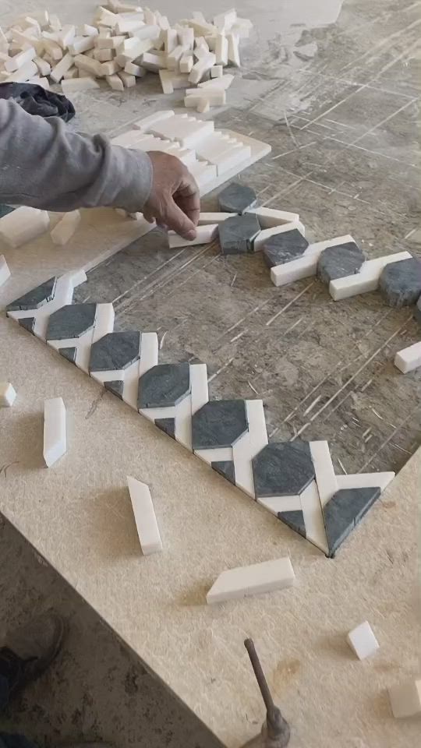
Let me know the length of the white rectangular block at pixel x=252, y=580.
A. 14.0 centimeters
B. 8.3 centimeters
B
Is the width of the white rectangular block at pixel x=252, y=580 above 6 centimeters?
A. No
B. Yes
A
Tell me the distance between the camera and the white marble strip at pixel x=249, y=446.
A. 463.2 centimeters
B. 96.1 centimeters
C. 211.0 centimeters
B
